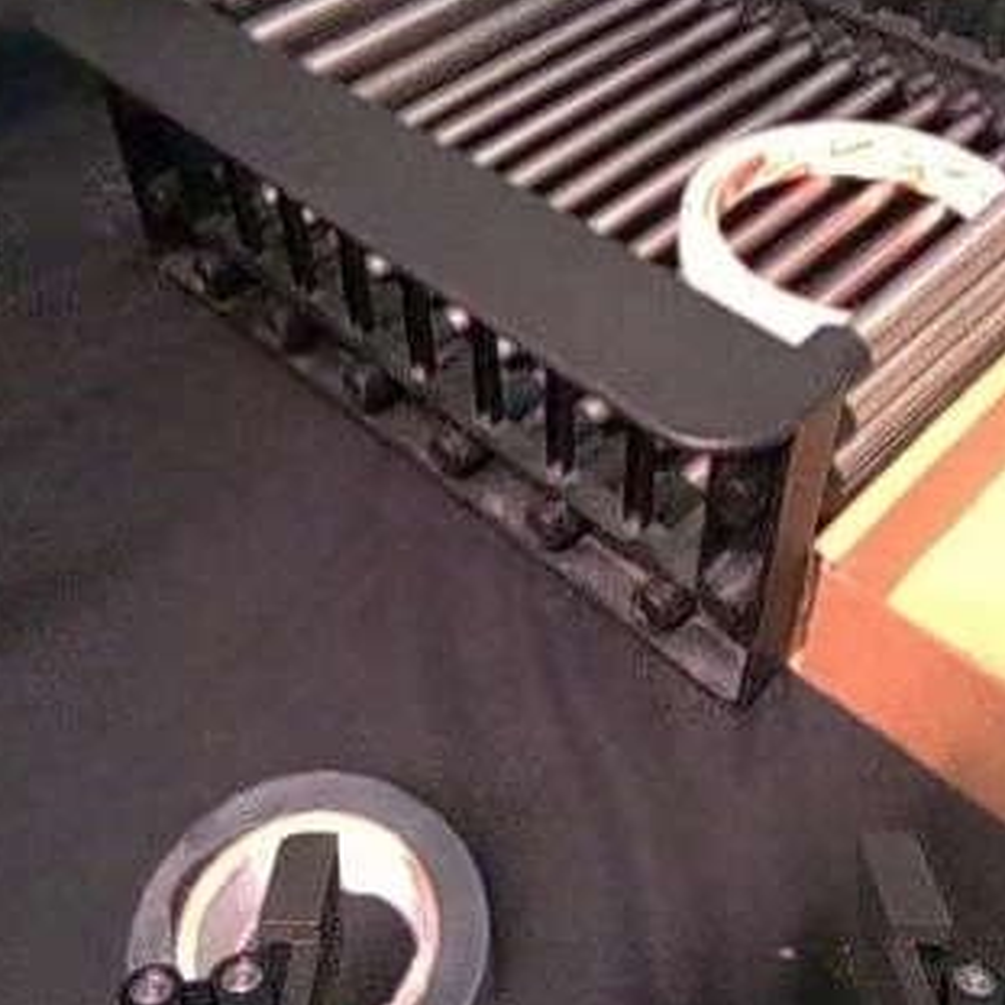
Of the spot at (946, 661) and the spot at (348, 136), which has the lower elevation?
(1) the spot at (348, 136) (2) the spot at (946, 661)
2
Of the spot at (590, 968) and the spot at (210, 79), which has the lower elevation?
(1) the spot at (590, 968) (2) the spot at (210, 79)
1
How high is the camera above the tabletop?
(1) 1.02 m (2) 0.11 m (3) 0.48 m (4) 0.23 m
4
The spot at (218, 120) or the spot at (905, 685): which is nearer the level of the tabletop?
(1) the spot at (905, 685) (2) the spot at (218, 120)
1
